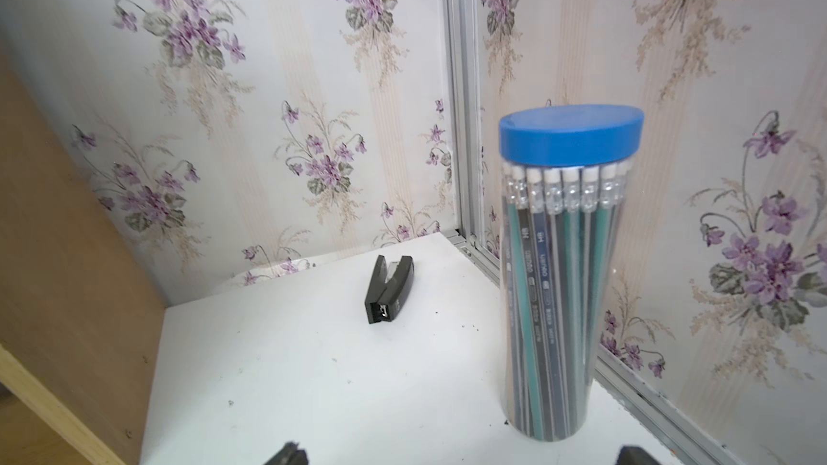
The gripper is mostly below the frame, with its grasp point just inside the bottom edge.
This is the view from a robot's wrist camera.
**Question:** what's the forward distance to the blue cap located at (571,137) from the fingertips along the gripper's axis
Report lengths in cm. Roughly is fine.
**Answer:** 9

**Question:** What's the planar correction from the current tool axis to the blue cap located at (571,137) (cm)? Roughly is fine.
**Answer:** right 5; up 8

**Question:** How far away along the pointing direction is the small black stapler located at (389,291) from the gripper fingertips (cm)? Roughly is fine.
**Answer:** 27

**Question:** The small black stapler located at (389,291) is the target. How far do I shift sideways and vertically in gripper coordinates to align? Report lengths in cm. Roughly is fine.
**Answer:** left 8; down 9

